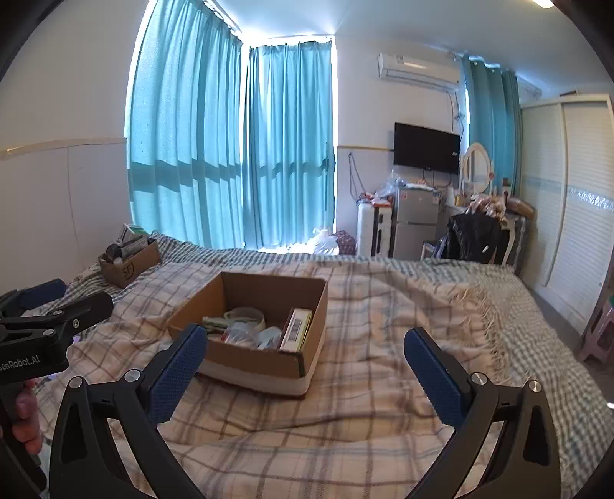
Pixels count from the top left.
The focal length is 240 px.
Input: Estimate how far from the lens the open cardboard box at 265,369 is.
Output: 0.278 m.
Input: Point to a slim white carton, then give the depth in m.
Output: 296,330, 0.294 m
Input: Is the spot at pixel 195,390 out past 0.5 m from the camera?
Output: Nope.
